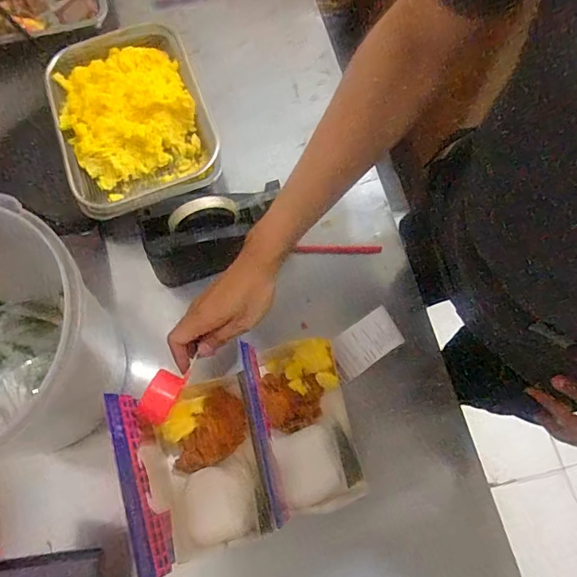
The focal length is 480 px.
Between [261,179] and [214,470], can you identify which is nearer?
[214,470]

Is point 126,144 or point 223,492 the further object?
point 126,144

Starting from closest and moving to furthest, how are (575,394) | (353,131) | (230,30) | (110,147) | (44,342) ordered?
1. (353,131)
2. (575,394)
3. (44,342)
4. (110,147)
5. (230,30)

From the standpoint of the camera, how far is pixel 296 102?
0.760 meters

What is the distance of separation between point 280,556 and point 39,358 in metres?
0.372

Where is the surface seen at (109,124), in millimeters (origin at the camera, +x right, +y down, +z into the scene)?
(-248, -227, 655)

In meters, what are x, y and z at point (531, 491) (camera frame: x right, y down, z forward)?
(0.665, 0.556, 1.318)

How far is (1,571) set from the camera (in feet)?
1.413

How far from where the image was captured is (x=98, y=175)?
0.669 meters

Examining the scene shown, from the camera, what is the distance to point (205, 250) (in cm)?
60.7

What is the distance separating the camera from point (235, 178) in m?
0.721

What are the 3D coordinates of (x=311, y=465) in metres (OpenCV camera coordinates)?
(0.026, 0.203, 0.548)

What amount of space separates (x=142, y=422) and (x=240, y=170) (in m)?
0.404

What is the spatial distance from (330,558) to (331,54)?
2.406 ft

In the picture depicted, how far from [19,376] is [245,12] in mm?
679

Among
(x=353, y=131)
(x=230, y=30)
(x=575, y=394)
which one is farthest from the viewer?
(x=230, y=30)

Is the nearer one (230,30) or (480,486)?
(480,486)

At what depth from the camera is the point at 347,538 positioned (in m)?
0.567

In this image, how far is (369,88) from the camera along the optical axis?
0.457 metres

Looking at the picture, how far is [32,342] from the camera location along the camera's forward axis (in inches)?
22.87

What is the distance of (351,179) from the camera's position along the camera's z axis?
49.6 cm

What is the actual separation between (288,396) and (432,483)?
0.206 metres

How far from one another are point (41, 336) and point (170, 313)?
1.290ft
